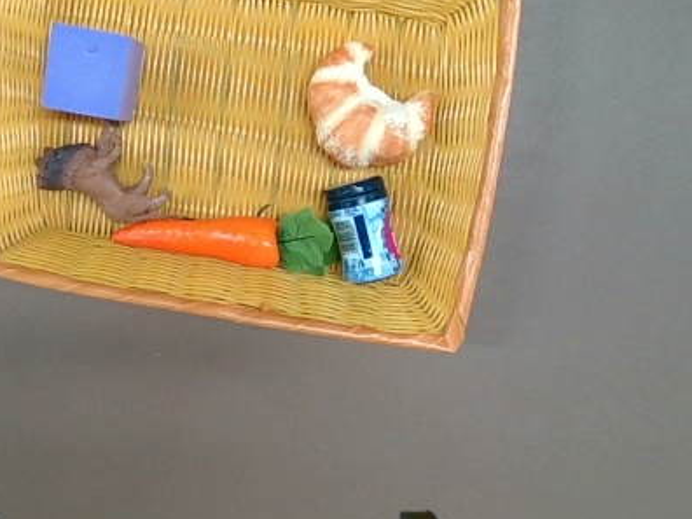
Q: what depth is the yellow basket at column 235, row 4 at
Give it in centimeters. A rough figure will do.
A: The camera is 54cm from the yellow basket at column 235, row 4.
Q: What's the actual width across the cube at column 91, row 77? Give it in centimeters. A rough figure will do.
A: 7cm
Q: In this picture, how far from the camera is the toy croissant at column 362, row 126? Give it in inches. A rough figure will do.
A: I'd say 20in.
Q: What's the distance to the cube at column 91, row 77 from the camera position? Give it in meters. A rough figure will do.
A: Roughly 0.50m.
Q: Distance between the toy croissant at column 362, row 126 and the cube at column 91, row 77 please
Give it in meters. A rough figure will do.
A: roughly 0.21m
